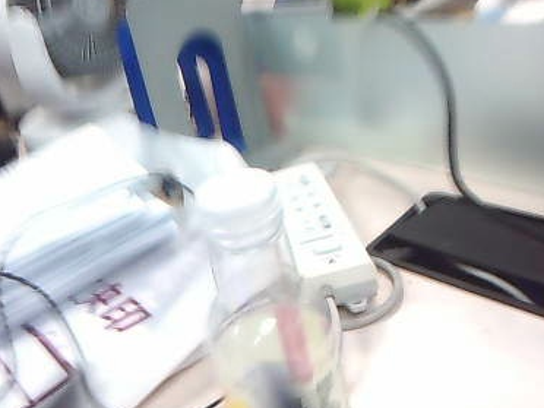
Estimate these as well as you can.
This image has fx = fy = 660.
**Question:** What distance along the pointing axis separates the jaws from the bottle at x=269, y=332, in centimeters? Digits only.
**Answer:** 13.7

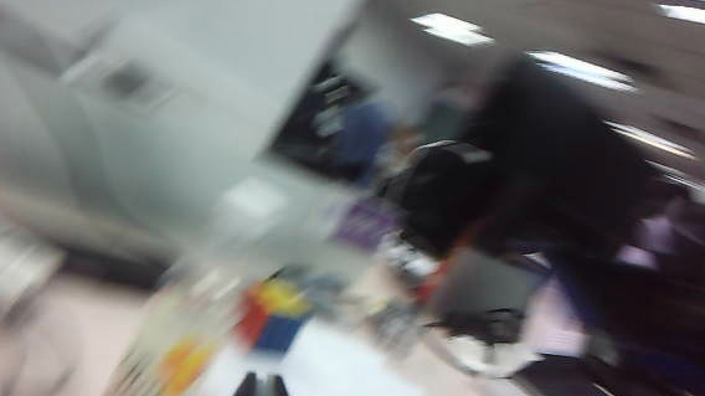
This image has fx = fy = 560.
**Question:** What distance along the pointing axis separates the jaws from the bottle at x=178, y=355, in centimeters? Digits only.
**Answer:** 20.8

